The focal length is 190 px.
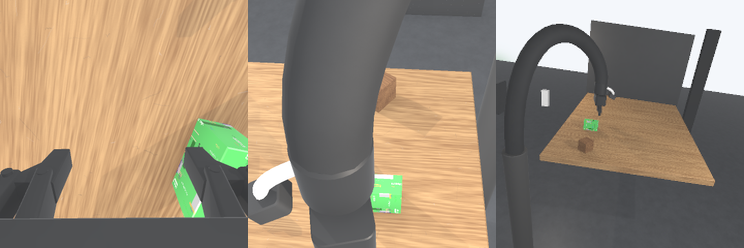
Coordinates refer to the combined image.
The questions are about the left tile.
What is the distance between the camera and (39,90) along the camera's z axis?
0.155 m

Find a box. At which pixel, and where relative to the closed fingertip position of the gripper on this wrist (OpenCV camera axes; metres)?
(221, 150), offset (0.062, -0.001, 0.022)

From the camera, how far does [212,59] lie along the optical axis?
0.483 ft

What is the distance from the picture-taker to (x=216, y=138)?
0.437 feet

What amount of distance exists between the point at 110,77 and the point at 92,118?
0.126 ft

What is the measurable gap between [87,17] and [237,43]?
0.113m

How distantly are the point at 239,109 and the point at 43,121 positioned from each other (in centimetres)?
17.1

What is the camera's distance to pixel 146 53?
0.476ft

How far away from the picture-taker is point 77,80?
0.153 metres

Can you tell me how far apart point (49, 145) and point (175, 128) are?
0.380 feet

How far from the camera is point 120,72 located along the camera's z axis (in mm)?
150

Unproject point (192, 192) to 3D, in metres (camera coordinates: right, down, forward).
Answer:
(0.054, 0.054, 0.151)

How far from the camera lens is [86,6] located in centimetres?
13.2

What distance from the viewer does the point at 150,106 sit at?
0.530 ft

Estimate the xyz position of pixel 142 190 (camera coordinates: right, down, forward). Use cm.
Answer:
(1.9, 6.9, 19.8)

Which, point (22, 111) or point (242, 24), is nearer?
point (242, 24)
